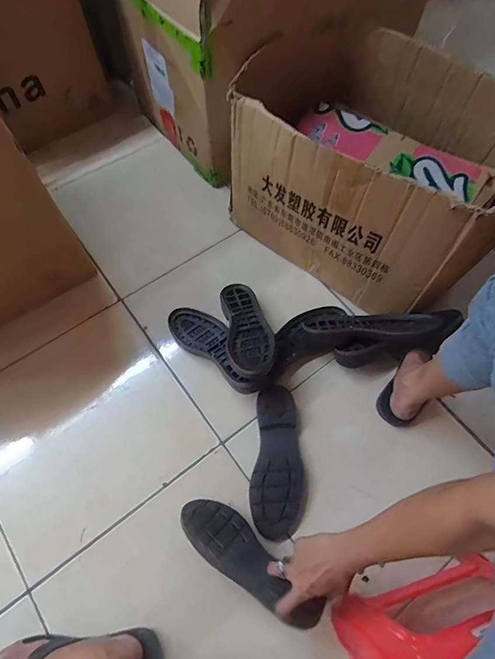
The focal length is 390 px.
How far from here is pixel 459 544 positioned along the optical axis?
1.241 ft

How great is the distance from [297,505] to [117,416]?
38.7cm

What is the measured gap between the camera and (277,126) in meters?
0.686

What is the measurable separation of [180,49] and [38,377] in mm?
776

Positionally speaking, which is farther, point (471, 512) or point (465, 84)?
point (465, 84)

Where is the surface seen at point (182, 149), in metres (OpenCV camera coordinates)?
(-0.182, -0.511, 1.108)

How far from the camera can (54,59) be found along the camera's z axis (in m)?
1.006

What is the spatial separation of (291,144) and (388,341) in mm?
420

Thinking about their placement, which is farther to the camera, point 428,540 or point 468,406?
point 468,406

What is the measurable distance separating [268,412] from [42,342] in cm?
54.2

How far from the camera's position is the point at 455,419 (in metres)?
0.798

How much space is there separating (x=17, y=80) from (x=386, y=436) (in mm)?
1224

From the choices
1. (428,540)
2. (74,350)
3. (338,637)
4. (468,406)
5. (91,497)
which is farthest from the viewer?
(74,350)

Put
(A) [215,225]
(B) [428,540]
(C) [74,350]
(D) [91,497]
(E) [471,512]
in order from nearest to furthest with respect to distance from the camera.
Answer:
(E) [471,512]
(B) [428,540]
(D) [91,497]
(C) [74,350]
(A) [215,225]

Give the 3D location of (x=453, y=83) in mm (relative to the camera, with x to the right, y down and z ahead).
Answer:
(425, -509, 810)

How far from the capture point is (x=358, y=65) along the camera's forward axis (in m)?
1.018

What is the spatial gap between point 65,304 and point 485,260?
105.8cm

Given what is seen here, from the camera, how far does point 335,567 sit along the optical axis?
1.676ft

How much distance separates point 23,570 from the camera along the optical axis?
0.675 m

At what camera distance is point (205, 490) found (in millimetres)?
734

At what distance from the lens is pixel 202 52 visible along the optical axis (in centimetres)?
78.0

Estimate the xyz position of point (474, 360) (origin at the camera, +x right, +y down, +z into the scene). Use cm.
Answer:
(30.4, 4.1, 52.3)
